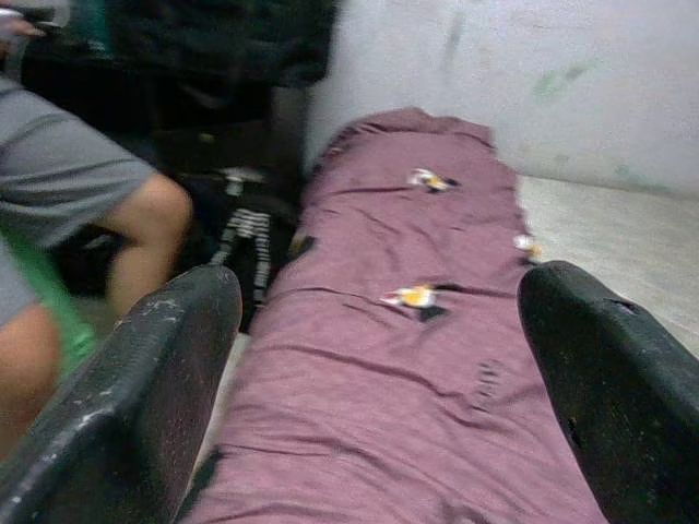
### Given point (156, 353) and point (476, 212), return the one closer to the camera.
point (156, 353)

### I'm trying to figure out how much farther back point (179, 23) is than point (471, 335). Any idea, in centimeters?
25.6

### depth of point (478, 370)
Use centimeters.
59.5

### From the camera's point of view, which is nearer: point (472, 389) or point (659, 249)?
point (472, 389)

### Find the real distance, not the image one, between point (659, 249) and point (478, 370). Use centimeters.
71.9

